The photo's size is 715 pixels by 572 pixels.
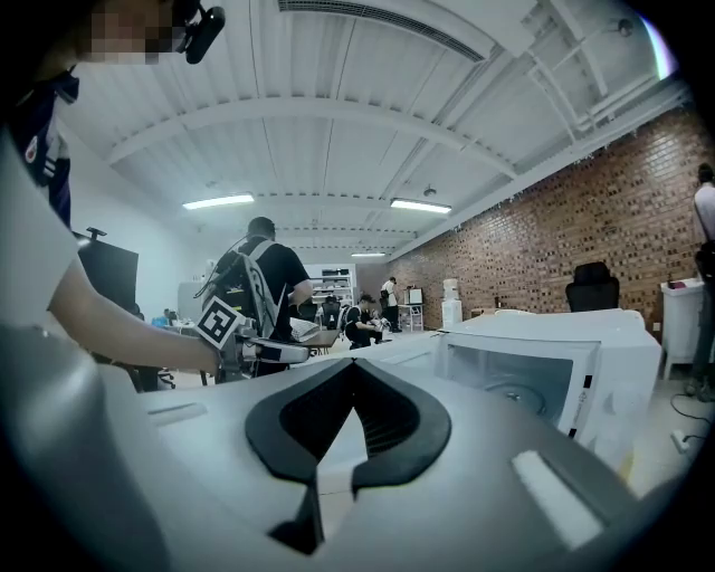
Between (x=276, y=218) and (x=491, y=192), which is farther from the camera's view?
(x=276, y=218)

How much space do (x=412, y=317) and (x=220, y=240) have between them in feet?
18.76

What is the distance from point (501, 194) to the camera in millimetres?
2227

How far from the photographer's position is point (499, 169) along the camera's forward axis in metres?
1.82

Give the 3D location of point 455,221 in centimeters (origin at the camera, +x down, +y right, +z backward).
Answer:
(-132.2, 217.7, -337.7)

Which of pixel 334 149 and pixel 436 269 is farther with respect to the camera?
pixel 436 269

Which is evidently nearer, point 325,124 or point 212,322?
point 212,322

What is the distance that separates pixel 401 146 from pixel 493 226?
2.12m

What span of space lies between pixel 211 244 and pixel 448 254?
19.348 feet

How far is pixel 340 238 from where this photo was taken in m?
4.68

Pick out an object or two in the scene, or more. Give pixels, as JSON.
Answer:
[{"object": "microwave", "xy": [559, 359]}]

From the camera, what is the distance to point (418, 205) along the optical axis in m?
2.57

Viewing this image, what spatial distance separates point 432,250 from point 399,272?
111.2cm

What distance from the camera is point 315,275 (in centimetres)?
450.0

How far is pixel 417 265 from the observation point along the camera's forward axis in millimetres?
4935

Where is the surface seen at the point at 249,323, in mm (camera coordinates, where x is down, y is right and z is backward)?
(82, -208, -286)

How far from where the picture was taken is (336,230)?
4407 millimetres

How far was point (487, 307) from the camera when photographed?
8.879 feet
